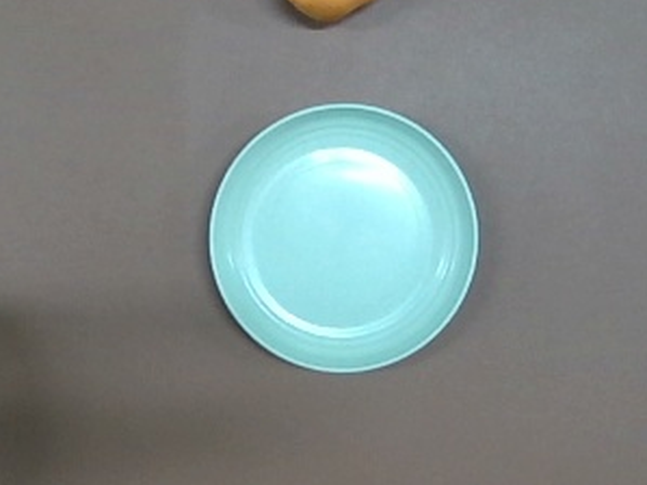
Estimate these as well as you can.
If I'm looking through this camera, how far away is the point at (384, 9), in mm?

Roughly 630 mm from the viewpoint.

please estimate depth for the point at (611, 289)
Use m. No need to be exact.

That's 0.65 m.

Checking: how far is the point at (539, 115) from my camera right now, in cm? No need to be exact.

I'd say 64 cm.

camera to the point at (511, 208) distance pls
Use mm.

Somewhere near 641 mm.

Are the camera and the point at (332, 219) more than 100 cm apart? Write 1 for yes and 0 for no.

0

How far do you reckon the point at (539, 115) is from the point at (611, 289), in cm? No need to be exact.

Around 14 cm, point to point.

